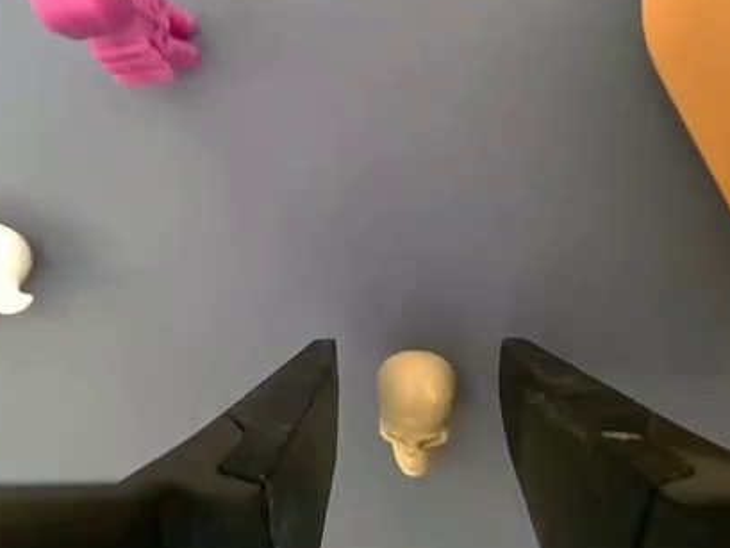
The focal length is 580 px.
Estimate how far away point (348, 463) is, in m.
0.119
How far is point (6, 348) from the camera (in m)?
0.126
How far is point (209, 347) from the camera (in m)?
0.120
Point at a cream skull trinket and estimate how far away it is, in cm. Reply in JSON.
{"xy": [414, 413], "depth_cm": 10.5}
